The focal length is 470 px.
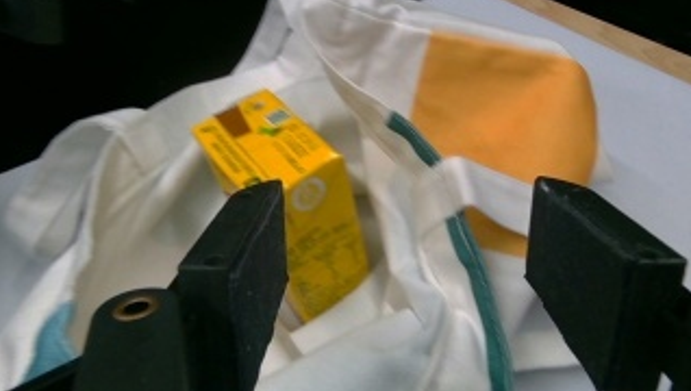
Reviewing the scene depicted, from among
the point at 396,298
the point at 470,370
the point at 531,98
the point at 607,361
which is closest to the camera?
the point at 607,361

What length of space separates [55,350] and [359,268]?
5.10 inches

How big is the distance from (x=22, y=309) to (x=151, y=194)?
2.88 inches

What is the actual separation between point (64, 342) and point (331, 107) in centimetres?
16.7

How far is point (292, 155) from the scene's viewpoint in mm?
184

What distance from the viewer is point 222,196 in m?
0.264

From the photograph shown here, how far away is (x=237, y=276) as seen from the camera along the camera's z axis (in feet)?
0.231

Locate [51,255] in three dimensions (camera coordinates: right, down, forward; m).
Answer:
(-0.178, 0.036, 0.295)

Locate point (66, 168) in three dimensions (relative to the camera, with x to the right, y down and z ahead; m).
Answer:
(-0.154, -0.015, 0.267)

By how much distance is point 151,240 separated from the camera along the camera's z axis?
0.834 ft

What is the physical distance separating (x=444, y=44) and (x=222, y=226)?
7.57 inches

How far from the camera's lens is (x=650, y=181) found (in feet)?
0.918

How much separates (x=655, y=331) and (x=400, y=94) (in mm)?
198

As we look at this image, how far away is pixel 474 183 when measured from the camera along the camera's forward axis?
189 millimetres

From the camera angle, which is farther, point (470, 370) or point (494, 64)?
point (494, 64)

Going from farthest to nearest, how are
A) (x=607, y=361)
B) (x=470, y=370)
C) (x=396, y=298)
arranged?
(x=396, y=298)
(x=470, y=370)
(x=607, y=361)

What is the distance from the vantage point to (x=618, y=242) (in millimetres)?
71

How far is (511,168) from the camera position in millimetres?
219

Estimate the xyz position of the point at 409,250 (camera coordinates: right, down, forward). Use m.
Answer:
(0.029, 0.025, 0.212)

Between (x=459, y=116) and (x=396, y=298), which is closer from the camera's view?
(x=396, y=298)

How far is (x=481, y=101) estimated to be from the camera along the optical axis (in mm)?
241

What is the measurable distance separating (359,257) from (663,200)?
7.44 inches

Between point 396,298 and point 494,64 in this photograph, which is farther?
point 494,64
